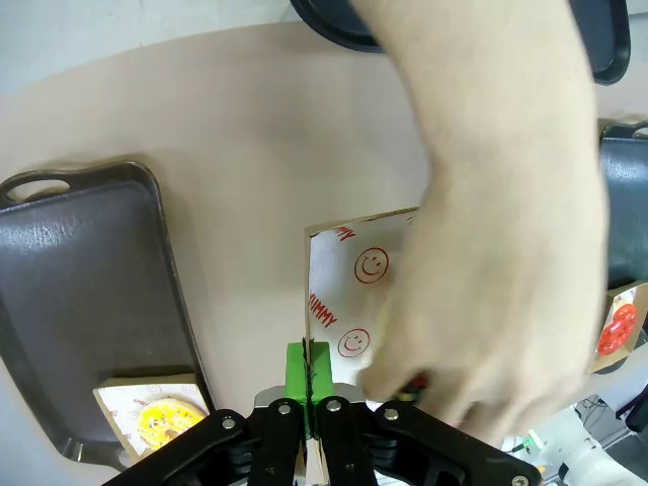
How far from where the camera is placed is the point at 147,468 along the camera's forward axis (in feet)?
0.24

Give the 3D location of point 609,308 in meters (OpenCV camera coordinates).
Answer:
(0.424, 0.084, 0.410)

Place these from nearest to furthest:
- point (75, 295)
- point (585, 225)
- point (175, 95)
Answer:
1. point (585, 225)
2. point (175, 95)
3. point (75, 295)

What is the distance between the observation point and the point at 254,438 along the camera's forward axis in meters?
0.09

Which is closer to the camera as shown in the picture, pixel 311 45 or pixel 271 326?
pixel 311 45

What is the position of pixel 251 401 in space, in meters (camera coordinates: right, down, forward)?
(-0.079, 0.182, 0.412)

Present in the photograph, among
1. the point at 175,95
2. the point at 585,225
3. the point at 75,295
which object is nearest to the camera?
the point at 585,225

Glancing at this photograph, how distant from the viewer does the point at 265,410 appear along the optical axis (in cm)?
9.9

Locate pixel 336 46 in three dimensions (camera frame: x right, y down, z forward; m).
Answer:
(0.017, -0.186, 0.300)

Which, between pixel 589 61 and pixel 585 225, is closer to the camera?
pixel 585 225

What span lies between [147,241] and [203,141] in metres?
0.11

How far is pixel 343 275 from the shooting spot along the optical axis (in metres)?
0.16

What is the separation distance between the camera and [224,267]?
35.4 cm

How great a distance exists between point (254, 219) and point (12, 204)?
0.27 meters

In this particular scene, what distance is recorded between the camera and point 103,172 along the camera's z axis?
0.29m

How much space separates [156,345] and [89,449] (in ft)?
0.82

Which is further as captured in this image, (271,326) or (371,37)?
(271,326)

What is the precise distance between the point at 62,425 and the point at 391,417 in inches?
20.88

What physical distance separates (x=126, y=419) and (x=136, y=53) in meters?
0.40

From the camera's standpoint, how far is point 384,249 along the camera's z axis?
0.16 meters

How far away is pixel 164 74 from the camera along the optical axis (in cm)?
28.7

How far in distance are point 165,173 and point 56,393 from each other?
1.106ft

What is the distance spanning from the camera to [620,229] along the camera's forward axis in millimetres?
410
